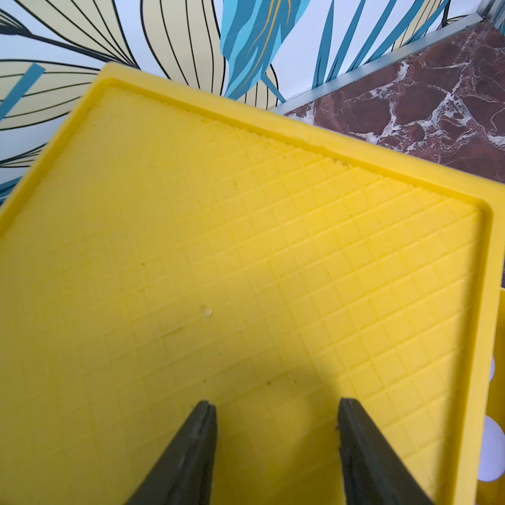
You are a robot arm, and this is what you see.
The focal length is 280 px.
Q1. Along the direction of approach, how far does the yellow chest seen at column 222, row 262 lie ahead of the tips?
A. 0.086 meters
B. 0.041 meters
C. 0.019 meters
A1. B

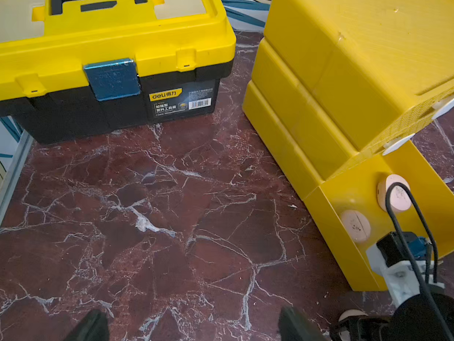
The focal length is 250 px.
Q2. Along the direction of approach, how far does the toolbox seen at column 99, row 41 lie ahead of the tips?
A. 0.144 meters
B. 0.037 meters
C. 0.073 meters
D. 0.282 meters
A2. D

